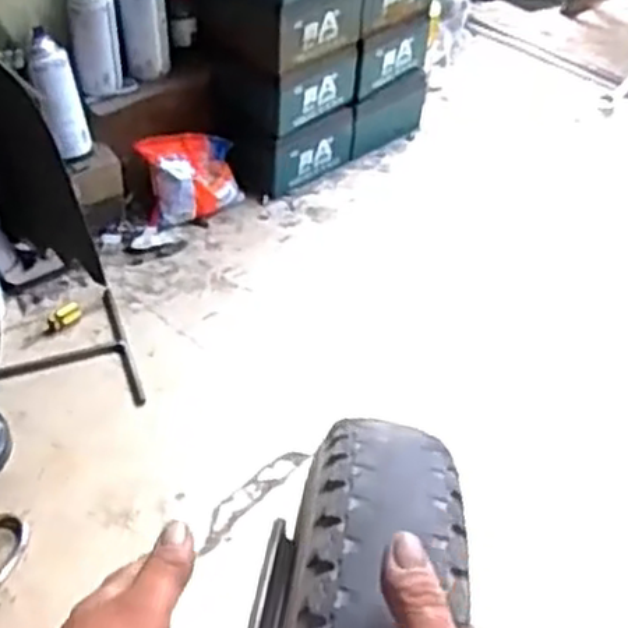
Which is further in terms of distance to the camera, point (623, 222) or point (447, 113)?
point (447, 113)

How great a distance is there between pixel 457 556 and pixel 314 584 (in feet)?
0.24

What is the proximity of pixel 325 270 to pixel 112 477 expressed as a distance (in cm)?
43.9

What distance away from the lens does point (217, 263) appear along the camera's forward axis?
1.32 metres

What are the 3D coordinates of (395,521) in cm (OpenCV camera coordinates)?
(4.1, 10.4, 48.8)

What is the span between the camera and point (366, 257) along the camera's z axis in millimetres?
1369

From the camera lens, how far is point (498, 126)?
157.5 centimetres

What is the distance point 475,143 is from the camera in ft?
5.07

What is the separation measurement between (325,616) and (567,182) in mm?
1168

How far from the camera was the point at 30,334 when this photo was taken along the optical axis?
46.94 inches

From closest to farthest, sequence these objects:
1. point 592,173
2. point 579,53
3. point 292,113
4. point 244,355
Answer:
point 244,355 < point 292,113 < point 592,173 < point 579,53

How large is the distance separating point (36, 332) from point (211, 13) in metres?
0.51

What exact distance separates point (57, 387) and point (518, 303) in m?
0.62

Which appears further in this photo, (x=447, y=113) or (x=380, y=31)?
(x=447, y=113)

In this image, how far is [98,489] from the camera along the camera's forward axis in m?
1.06

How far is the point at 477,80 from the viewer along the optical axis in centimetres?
167.7

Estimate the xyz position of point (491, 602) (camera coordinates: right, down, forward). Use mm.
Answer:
(184, 300, 1021)

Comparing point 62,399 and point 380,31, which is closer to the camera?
point 62,399

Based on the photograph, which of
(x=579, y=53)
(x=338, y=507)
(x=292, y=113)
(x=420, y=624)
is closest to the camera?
(x=420, y=624)

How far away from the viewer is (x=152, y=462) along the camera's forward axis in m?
1.09

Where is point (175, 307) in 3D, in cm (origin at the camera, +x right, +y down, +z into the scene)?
(-18.1, -0.8, 125.0)

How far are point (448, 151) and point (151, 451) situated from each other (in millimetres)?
718

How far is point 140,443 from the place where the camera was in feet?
3.62
